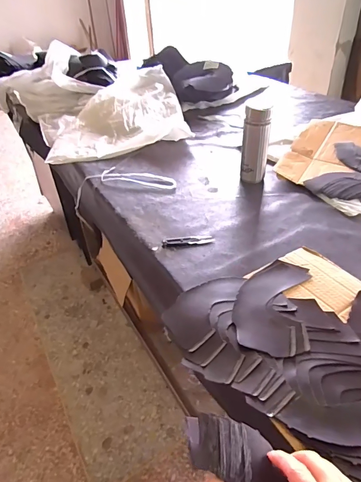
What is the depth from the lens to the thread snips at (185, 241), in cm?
68.0
